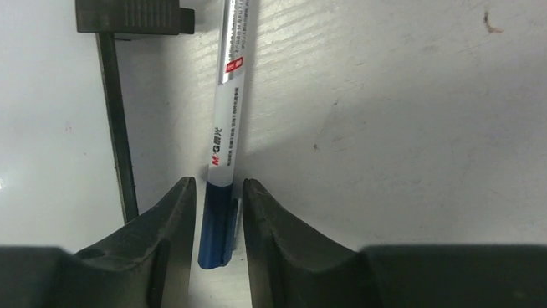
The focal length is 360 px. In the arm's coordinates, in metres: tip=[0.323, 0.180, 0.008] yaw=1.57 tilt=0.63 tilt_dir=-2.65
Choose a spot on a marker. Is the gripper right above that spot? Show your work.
Marker: at (221, 207)
Where the gripper would land: (219, 184)
Error right in the image ≈ 0.002 m
Error up in the image ≈ -0.008 m
Image right, in the arm's axes = (cos(yaw), sin(yaw)) = (cos(1.57), sin(1.57)) = (0.001, 1.000)
Image up, in the arm's axes = (-sin(yaw), cos(yaw)) = (-1.000, 0.001)
Move = error right · image right + error up · image up = 0.002 · (0.001, 1.000) + (-0.008) · (-1.000, 0.001) = (0.008, 0.002) m
Target = tip + move = (0.323, 0.180) + (0.008, 0.002) = (0.331, 0.182) m
Length of the move = √(0.008² + 0.002²) = 0.008 m
Lined up (within 0.02 m)? 0.008 < 0.02, so yes
